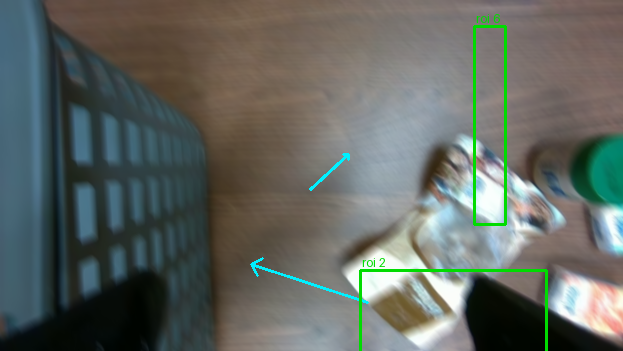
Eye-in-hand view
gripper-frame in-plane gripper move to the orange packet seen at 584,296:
right 29.6 cm / down 19.5 cm
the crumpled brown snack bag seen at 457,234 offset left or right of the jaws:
right 16.2 cm
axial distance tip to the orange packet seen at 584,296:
17.9 cm
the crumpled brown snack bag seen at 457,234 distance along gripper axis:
21.7 cm
